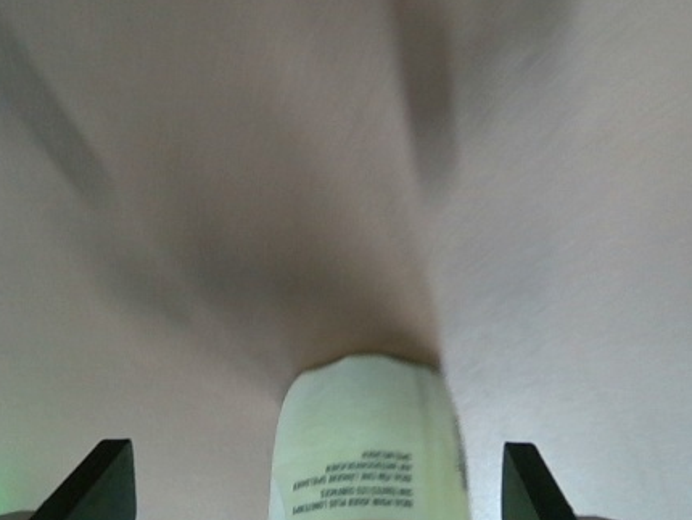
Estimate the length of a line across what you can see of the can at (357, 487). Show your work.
Physical size ≈ 6.8 cm
Endpoints: (271, 487), (467, 487)
Size in pixels = 467 − 271 = 196 px
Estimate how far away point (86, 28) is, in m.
0.13
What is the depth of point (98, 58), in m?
0.14
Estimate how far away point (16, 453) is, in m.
0.31
